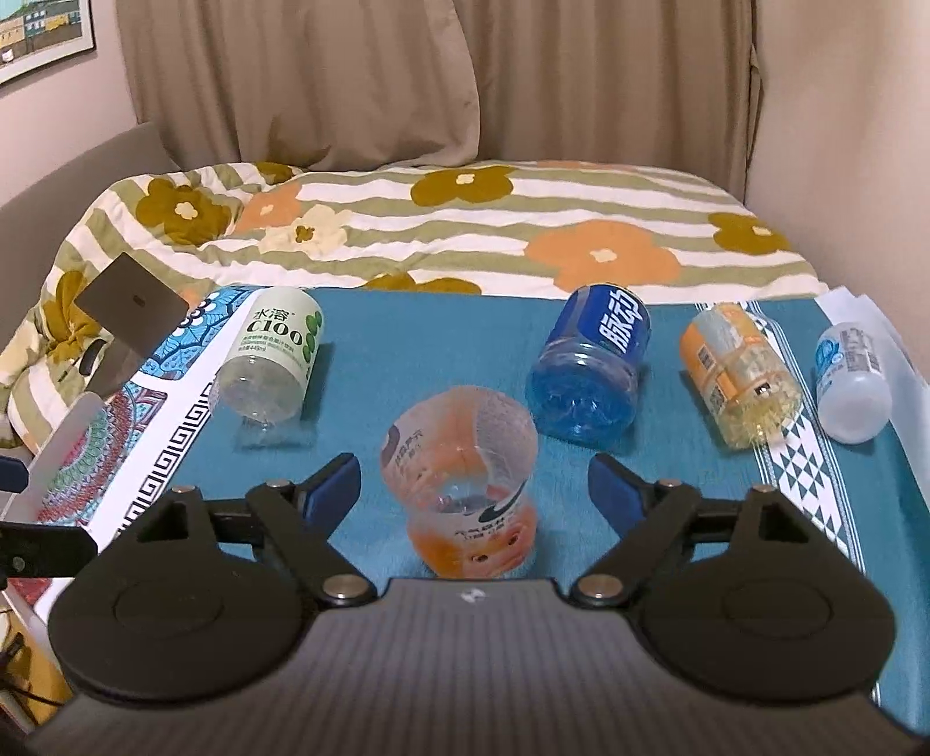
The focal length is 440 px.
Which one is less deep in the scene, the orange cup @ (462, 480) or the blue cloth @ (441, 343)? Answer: orange cup
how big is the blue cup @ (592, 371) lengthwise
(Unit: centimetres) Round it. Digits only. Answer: 10
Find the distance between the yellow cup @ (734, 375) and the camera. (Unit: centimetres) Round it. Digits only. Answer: 22
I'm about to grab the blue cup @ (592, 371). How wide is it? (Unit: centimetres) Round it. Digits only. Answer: 6
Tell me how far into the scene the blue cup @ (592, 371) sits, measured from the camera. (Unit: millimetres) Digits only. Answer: 222
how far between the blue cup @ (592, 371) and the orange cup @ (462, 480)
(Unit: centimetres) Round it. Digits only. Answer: 12
